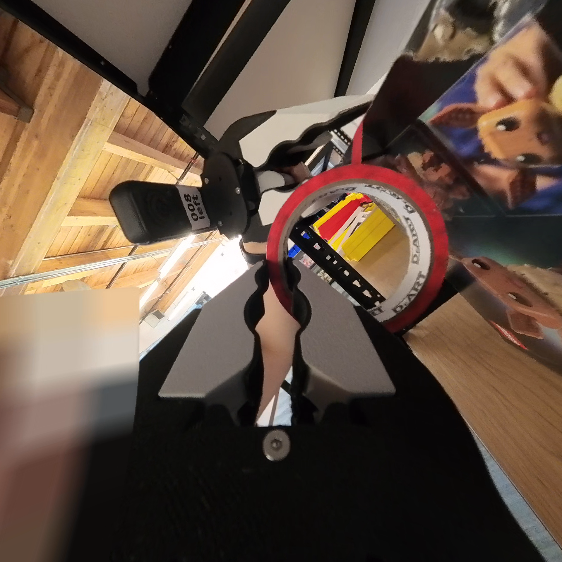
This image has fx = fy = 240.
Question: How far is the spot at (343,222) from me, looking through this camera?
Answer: 138.7 centimetres.

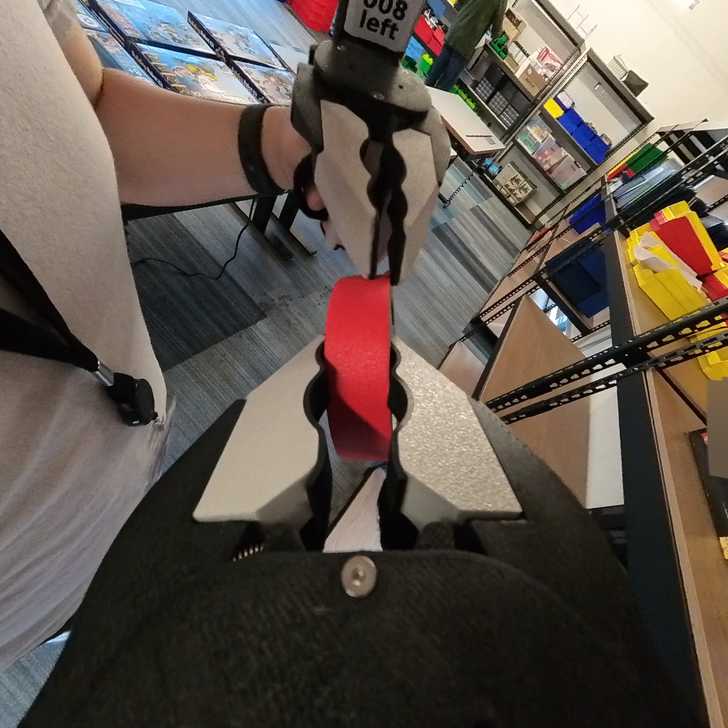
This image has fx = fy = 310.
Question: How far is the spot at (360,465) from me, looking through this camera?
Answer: 153.1 centimetres.

